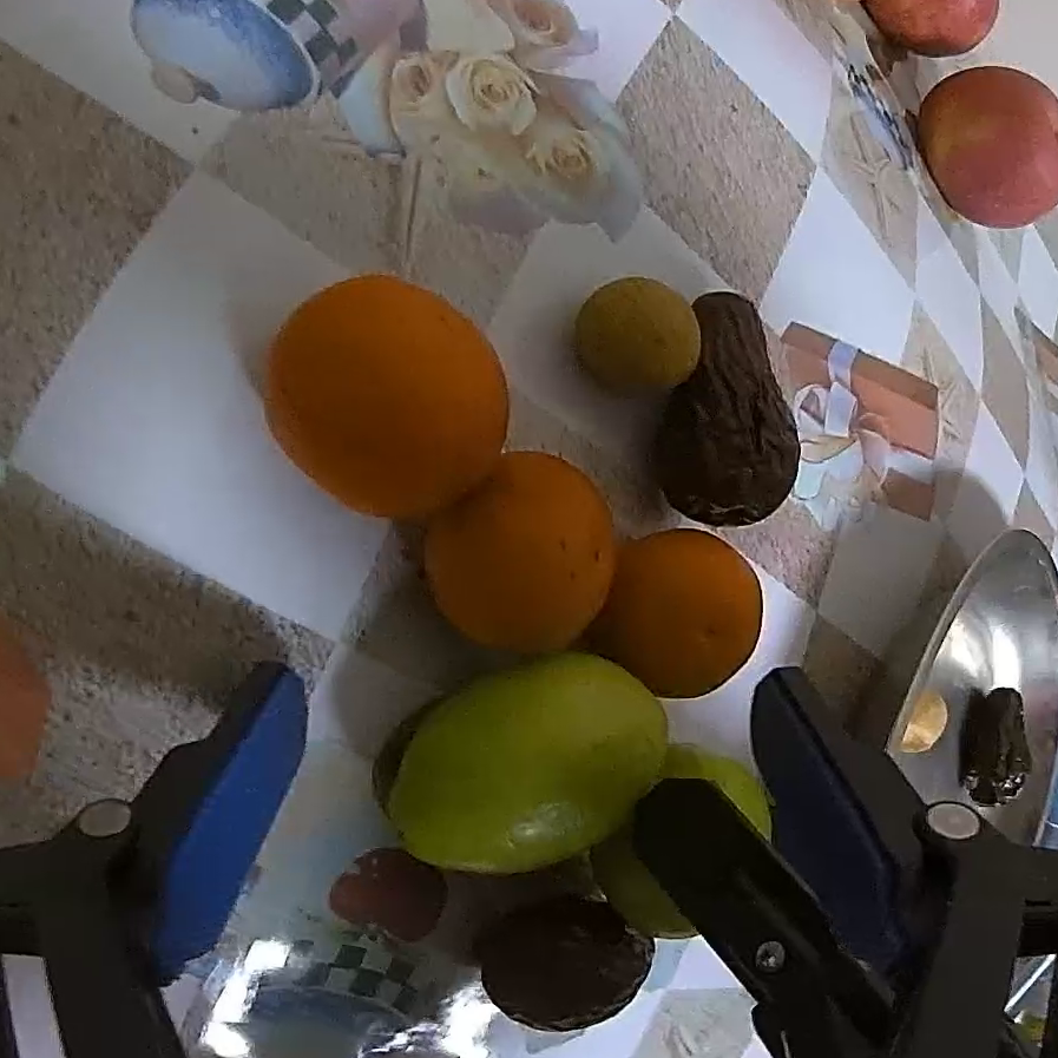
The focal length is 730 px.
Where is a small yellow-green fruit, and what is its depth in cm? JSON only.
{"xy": [639, 335], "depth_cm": 14.1}
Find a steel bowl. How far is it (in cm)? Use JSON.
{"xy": [999, 633], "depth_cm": 27.5}
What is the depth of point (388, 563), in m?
0.130
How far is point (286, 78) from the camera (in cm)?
12.0
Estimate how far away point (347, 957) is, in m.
0.119
